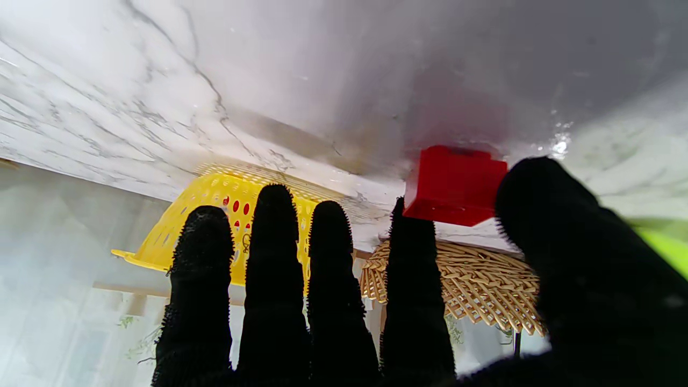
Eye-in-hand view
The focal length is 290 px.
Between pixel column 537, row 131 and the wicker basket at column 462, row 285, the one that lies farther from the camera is the wicker basket at column 462, row 285.
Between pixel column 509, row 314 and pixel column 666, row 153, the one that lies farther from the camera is pixel column 509, row 314.
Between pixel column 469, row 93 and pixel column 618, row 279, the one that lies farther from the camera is pixel column 469, row 93.
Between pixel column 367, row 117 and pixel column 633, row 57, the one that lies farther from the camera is pixel column 367, row 117.
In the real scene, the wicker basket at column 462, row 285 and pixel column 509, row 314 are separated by 4.8 centimetres, point to point.
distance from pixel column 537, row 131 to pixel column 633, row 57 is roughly 3.4 centimetres
